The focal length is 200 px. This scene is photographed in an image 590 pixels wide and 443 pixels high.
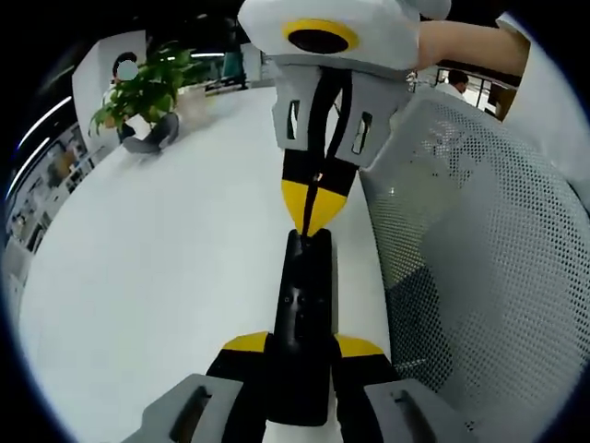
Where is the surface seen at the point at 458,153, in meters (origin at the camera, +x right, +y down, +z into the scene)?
(0.144, -0.078, 0.128)

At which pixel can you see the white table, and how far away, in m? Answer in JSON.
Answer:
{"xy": [157, 268], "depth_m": 0.154}

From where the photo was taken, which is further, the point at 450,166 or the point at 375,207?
the point at 375,207

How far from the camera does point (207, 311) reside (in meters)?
0.132

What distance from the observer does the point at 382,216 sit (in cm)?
21.2

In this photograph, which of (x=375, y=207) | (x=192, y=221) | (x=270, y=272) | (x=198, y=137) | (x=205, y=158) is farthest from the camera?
(x=198, y=137)

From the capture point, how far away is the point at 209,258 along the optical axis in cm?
16.4

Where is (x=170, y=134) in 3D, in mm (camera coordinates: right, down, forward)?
(-352, -266, 361)

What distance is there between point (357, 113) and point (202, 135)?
457 millimetres

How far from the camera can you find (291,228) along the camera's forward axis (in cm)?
18.8

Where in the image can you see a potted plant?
(143, 97)

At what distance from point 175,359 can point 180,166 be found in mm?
318

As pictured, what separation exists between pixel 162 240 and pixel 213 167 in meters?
0.148

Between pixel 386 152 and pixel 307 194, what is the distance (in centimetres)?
16.2

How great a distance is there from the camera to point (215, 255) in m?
0.167

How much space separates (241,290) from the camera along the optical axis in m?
0.145

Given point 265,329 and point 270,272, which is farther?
point 270,272

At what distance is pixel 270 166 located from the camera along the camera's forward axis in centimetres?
26.3

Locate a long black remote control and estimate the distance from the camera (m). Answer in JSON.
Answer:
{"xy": [303, 319], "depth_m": 0.105}

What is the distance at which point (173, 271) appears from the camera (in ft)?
0.502
